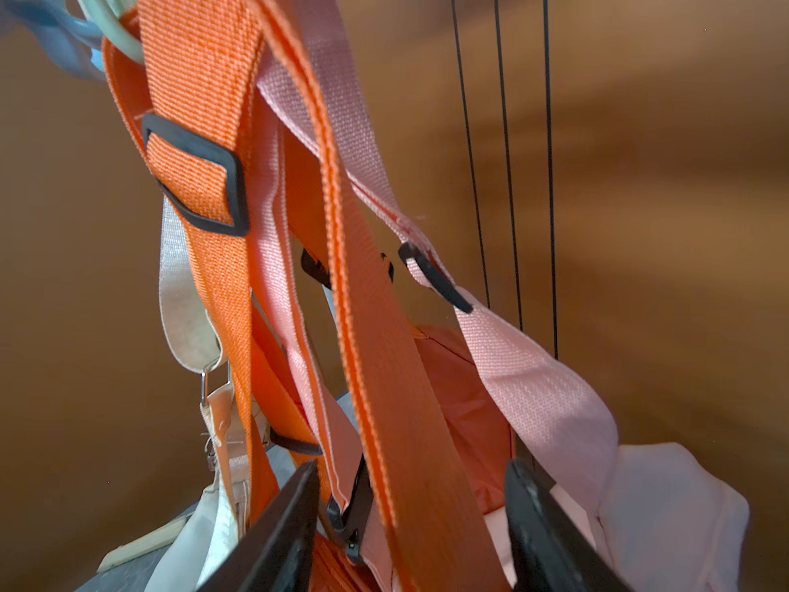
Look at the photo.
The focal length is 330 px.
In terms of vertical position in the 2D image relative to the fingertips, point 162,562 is further down.
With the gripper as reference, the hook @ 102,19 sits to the left.
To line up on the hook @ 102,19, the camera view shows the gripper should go up.
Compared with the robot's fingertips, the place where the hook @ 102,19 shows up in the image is higher.
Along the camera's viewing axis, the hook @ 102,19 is 4 inches out.
